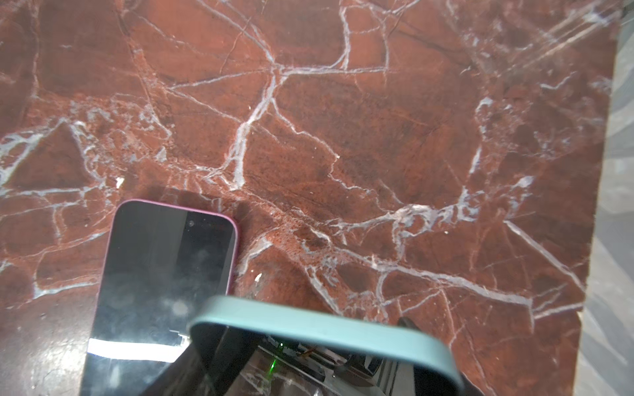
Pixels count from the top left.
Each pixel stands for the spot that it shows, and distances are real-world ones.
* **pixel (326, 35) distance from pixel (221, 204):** 13.1 cm
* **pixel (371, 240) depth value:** 15.4 cm
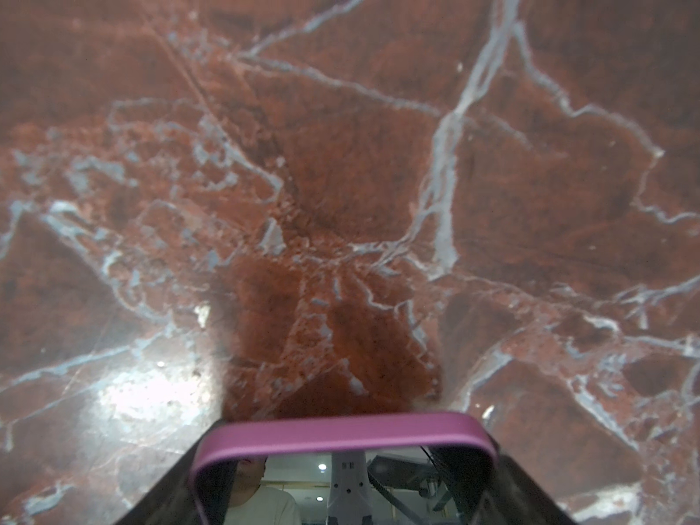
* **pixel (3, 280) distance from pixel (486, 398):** 14.8 cm
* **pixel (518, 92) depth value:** 7.9 cm
